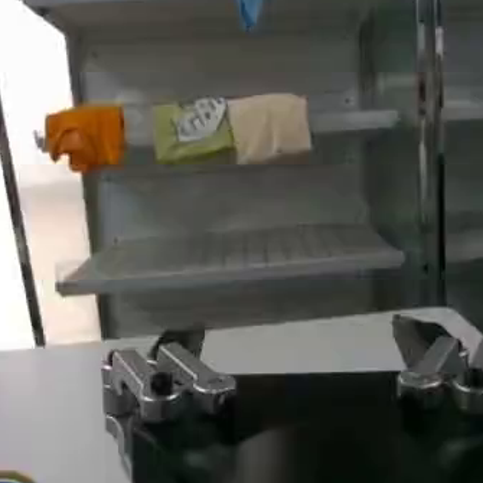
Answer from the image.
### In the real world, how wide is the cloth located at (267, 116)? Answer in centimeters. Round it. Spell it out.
Eighteen centimetres.

